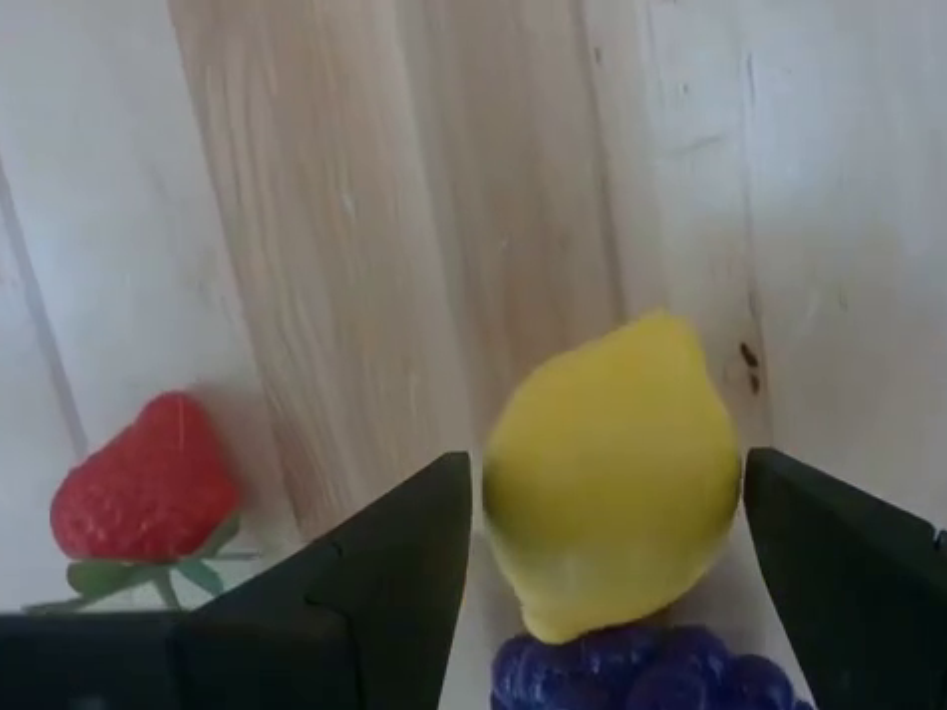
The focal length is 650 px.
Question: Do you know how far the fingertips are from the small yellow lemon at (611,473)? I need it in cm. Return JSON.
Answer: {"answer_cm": 1.5}

